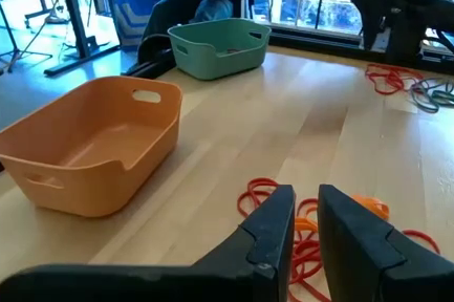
Carrying the orange plastic tub located at [79, 152] to the teal basket located at [223, 40] means a horizontal move to the right in the frame.
Against the orange plastic tub located at [79, 152], in depth from the camera, the teal basket located at [223, 40] is farther.
Vertical direction in the photo, the teal basket located at [223, 40] to the orange plastic tub located at [79, 152]: down.
